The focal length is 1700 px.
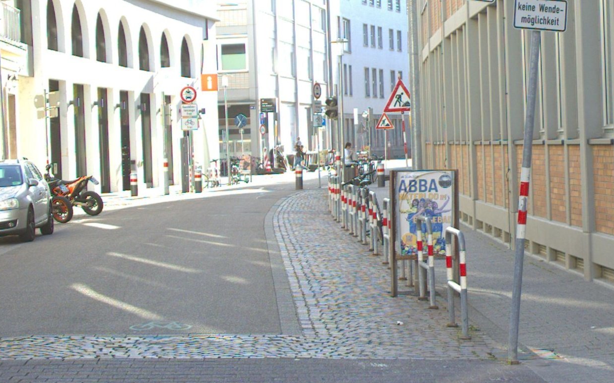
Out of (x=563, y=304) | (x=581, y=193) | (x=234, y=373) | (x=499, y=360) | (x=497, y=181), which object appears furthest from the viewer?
(x=497, y=181)

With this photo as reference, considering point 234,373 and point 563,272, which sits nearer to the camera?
point 234,373

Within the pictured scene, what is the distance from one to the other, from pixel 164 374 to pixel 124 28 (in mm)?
53948

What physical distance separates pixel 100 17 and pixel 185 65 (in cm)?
1294

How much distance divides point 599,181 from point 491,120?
400 inches

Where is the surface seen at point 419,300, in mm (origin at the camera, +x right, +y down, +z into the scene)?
(1107, 1065, 16774)

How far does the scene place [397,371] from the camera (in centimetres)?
1148

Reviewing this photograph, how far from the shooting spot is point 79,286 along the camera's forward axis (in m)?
18.5

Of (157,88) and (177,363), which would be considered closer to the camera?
(177,363)

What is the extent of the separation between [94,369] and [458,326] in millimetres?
3798

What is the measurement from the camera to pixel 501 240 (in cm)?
2486

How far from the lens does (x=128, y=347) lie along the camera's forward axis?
1305cm

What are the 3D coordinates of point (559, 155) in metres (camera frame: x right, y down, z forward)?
(2.98, -0.43, 19.99)

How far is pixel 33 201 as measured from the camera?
2921 centimetres

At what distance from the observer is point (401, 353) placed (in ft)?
42.0

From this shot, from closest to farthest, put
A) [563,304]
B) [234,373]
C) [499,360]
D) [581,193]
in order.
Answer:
[234,373] < [499,360] < [563,304] < [581,193]

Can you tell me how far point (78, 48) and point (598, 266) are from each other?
135 feet

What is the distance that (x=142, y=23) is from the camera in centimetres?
6813

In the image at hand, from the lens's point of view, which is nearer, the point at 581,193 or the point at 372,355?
the point at 372,355

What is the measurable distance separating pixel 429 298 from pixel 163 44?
5656cm

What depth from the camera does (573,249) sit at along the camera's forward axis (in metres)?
19.0

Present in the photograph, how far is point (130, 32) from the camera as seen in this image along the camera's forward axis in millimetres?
65233

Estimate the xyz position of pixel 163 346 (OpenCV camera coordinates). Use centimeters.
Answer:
(-110, 118, 1301)
